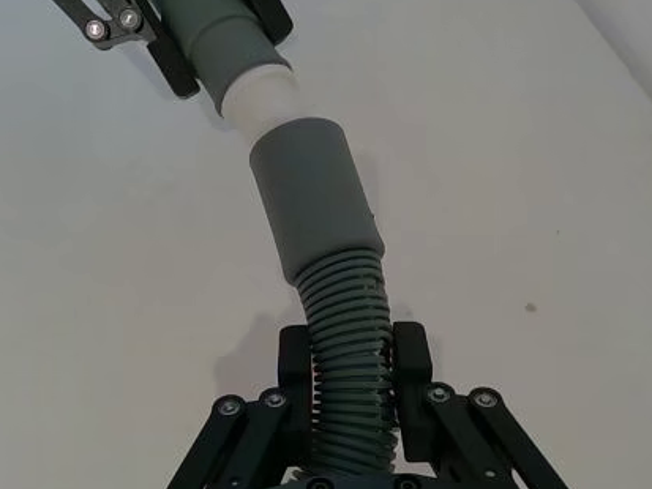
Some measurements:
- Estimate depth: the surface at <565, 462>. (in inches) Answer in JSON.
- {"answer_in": 11.0}
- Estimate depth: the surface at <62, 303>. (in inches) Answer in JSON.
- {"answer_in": 10.8}
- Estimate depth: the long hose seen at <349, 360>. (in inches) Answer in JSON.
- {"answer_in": 6.3}
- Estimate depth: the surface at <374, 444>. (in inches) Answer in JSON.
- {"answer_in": 6.0}
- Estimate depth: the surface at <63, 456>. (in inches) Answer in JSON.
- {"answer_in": 9.8}
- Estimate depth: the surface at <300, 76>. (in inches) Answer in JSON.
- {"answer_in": 13.9}
